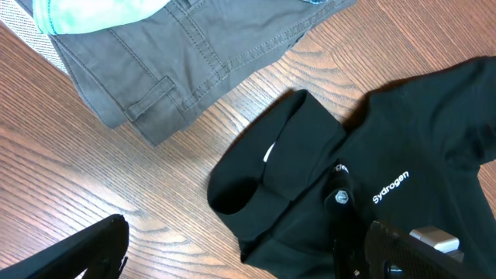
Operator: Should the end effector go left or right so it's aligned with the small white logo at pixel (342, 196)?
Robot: Right
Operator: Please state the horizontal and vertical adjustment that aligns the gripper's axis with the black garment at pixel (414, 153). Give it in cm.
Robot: Right by 22.7 cm, down by 9.5 cm
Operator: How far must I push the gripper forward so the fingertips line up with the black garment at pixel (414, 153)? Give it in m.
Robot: Roughly 0.230 m
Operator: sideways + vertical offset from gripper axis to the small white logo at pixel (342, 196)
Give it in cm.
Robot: Right by 10.8 cm, down by 11.5 cm
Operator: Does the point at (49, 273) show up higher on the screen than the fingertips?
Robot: No
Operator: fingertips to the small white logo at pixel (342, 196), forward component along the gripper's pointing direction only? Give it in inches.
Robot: Roughly 6.4 in
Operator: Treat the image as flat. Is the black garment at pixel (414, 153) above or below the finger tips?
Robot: Above
